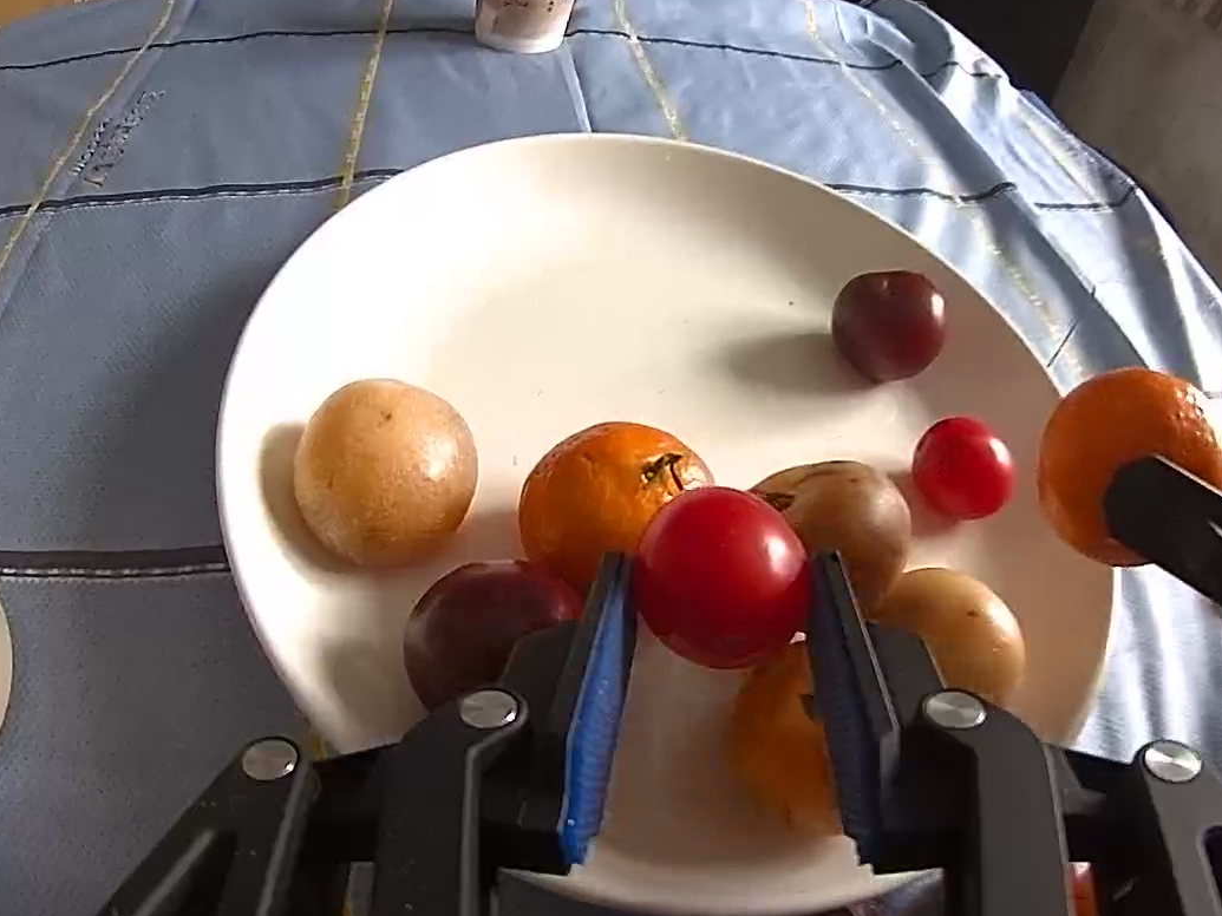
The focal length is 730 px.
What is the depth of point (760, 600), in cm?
11.1
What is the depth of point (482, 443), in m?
0.196
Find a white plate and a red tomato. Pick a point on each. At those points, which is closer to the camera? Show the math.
White plate: pixel (561, 286), depth ≈ 24.4 cm
Red tomato: pixel (718, 563), depth ≈ 11.2 cm
Comparison: 11.2 < 24.4
Closer to the camera: red tomato
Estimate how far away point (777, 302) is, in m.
0.271
